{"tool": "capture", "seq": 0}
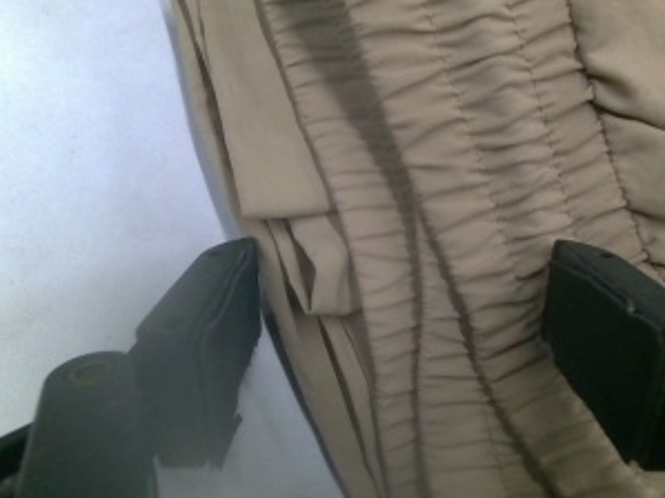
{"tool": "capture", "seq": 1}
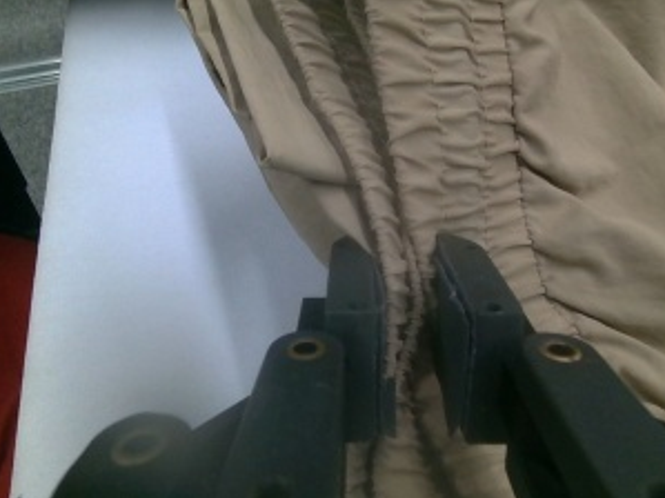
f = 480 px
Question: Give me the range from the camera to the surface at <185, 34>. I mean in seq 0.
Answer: 0.099 m

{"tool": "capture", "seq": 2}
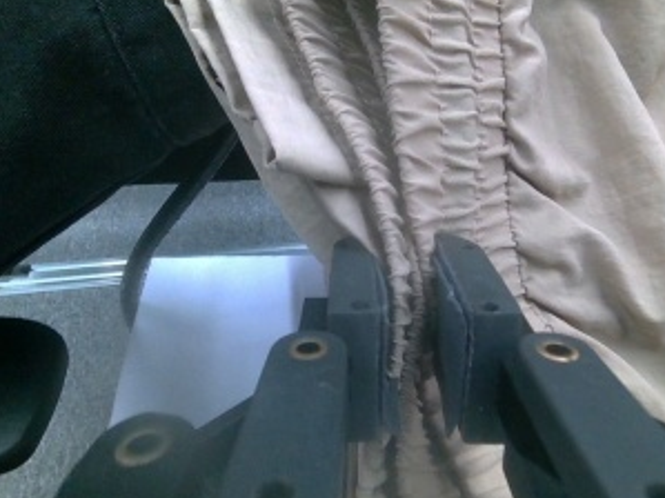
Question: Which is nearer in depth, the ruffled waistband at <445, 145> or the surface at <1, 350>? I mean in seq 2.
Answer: the ruffled waistband at <445, 145>

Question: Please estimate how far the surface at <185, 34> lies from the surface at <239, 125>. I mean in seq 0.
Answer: 0.026 m

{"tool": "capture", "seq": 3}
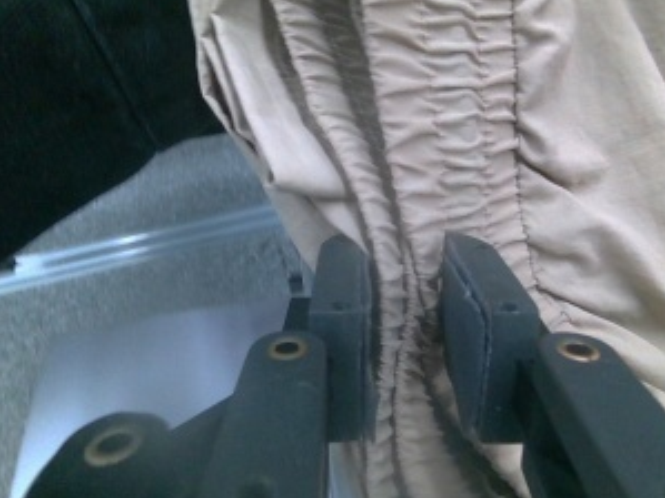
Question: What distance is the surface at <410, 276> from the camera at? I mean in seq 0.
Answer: 0.084 m

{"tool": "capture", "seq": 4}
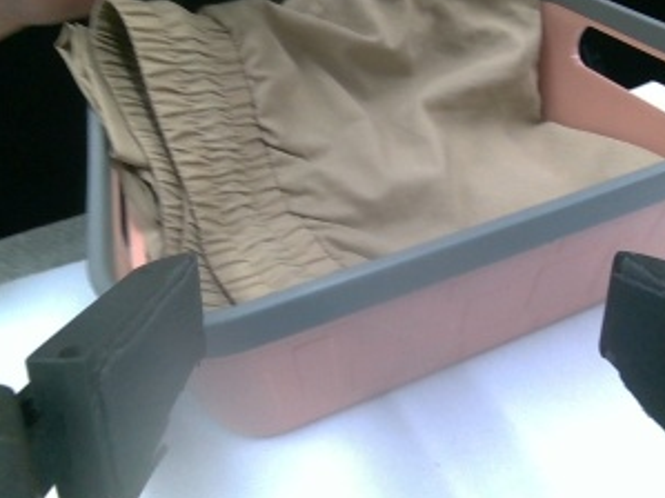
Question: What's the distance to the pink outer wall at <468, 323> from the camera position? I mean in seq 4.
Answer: 0.176 m

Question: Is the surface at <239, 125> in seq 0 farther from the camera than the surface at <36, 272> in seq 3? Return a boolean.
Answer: false

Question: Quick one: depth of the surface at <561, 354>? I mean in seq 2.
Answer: 0.070 m

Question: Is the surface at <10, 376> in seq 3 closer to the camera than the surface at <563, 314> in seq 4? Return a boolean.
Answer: false

